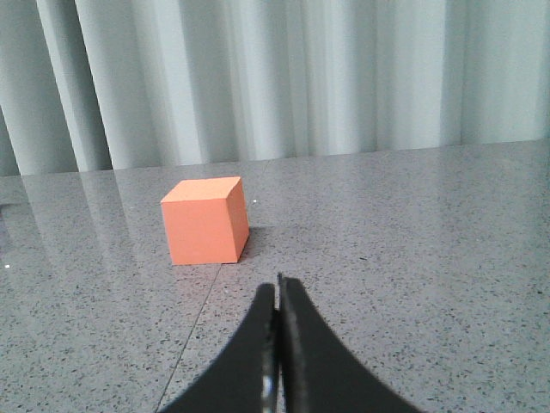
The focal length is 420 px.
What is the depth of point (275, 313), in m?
0.094
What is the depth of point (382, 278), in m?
0.330
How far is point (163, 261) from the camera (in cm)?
39.3
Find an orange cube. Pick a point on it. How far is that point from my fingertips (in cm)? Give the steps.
Where the fingertips would meet: at (283, 312), depth ≈ 11.7 cm
Orange cube: at (203, 210), depth ≈ 36.1 cm
Forward = object depth - fingertip depth = 36.1 - 11.7 = 24.4 cm
Right of the fingertips ≈ -6.2 cm
Down from the fingertips ≈ -2.0 cm
Straight-line distance = √(forward² + right² + down²) = √(24.4² + (-6.2)² + (-2.0)²) = 25.3 cm
